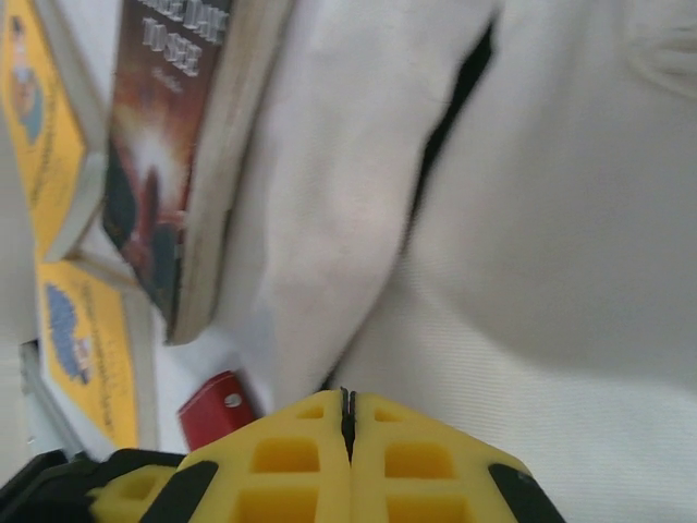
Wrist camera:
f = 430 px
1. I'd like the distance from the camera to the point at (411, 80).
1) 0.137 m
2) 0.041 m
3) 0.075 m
1
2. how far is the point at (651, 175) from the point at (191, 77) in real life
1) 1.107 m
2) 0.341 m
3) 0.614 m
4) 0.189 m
4
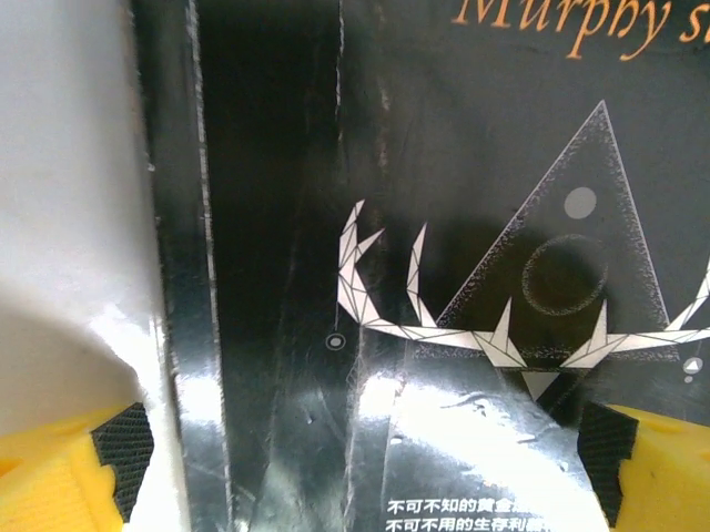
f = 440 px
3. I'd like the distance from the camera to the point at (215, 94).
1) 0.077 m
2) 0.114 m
1
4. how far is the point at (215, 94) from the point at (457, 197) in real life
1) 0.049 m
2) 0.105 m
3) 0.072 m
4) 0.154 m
1
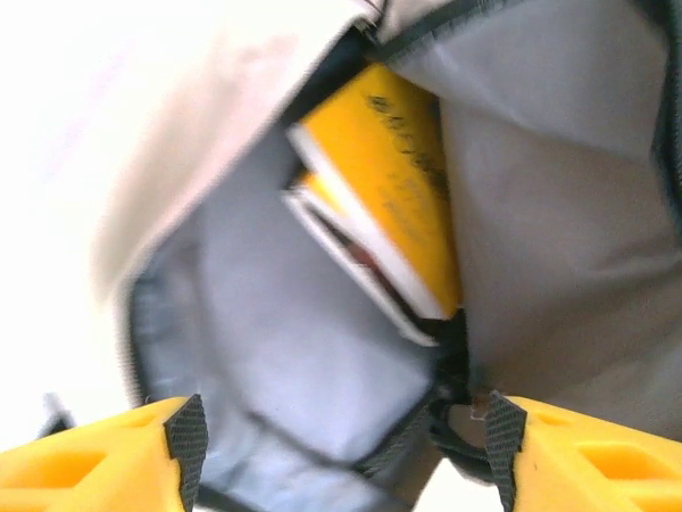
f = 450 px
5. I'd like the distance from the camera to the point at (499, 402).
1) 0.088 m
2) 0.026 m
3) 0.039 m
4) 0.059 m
1
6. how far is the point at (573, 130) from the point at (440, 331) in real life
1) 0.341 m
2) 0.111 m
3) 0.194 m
3
